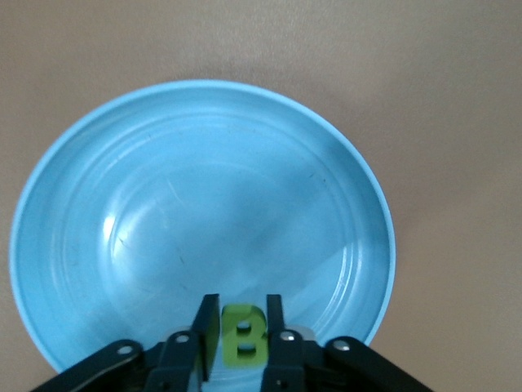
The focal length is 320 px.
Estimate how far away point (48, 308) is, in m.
0.17
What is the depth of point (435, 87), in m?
0.17
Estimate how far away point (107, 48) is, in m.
0.16
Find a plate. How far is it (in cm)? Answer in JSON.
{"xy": [200, 205], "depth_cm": 17.5}
